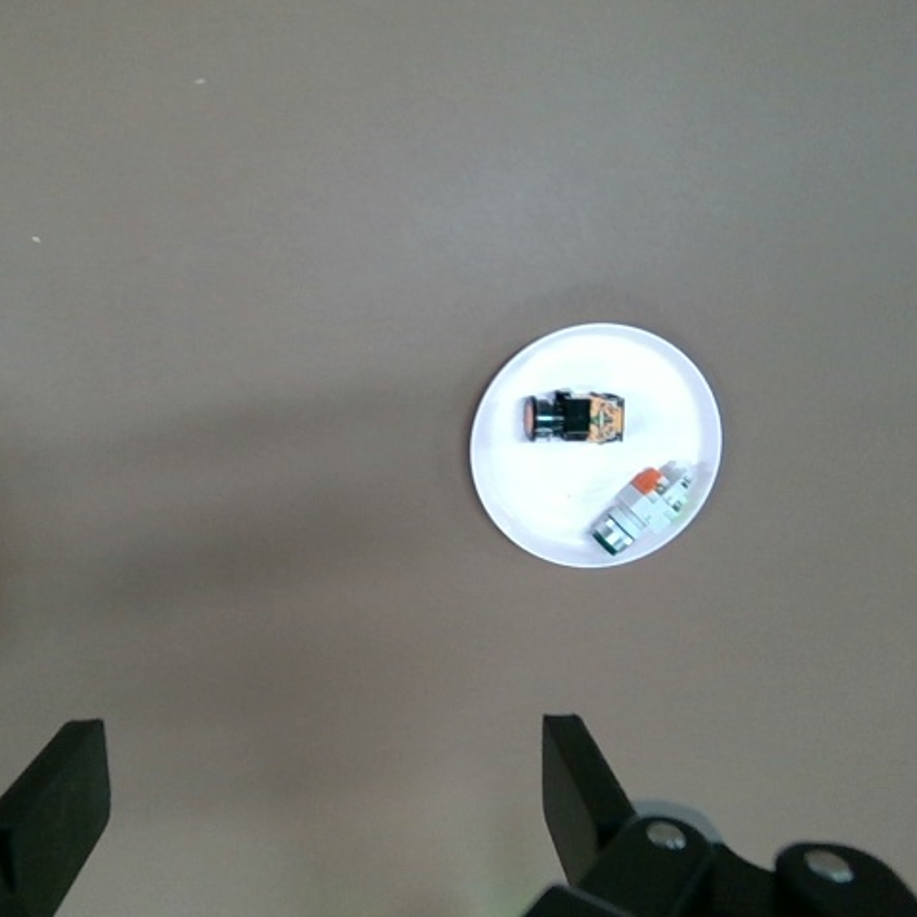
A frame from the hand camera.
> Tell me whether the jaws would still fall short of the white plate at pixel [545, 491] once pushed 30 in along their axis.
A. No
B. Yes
A
